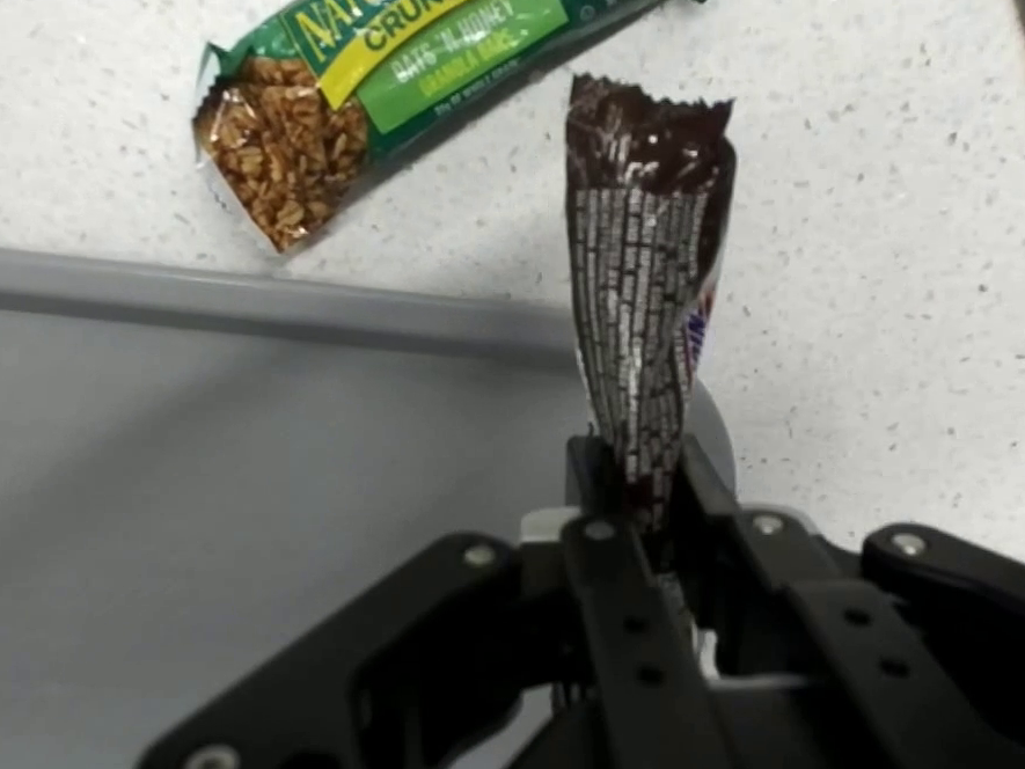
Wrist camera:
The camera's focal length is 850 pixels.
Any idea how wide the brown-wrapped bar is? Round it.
1 inch
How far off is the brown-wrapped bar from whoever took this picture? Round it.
5 inches
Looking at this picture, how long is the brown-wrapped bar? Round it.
3 inches
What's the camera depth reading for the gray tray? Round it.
11 inches
